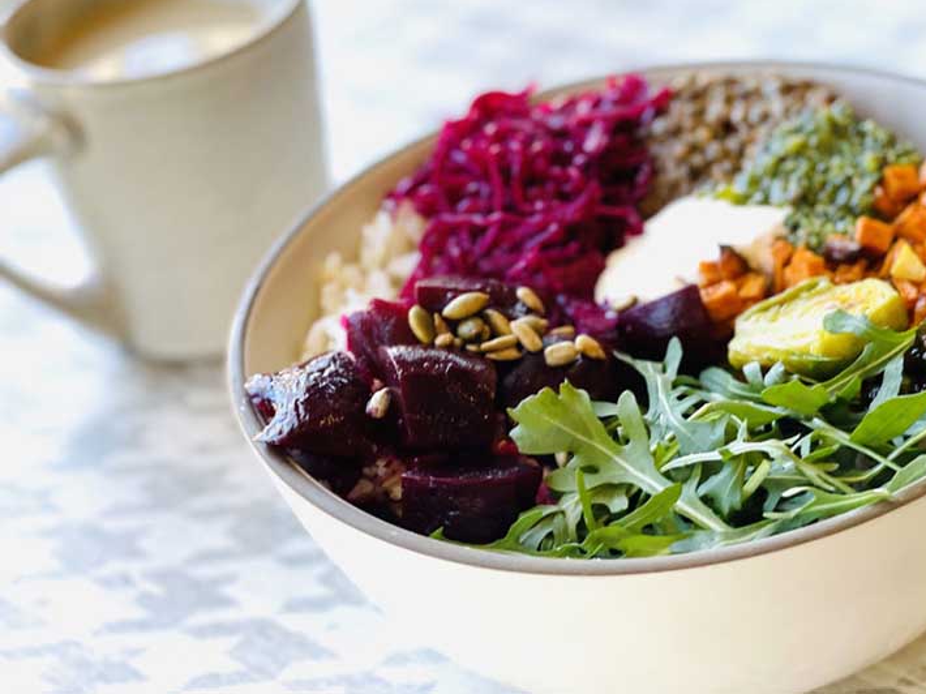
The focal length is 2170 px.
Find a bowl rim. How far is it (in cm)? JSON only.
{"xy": [716, 555], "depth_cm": 40.2}
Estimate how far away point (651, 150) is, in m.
0.569
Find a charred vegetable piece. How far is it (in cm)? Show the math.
Location: (806, 328)
Edge pixels: (729, 350), (901, 300)
Size in pixels = √((901 − 729)² + (350 − 300)²) = 179 px
Real size ≈ 3.9 cm
Distance from the camera = focal length × real size / size in pixels = 2170 × 3.9 / 179 = 47.3 cm
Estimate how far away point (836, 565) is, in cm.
40.7
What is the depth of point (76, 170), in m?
0.561
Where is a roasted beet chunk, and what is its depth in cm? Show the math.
Location: (468, 497)
Edge pixels: (401, 508), (539, 485)
Size in pixels = √((539 − 401)² + (508 − 485)²) = 140 px
Real size ≈ 2.9 cm
Distance from the camera = focal length × real size / size in pixels = 2170 × 2.9 / 140 = 45.0 cm
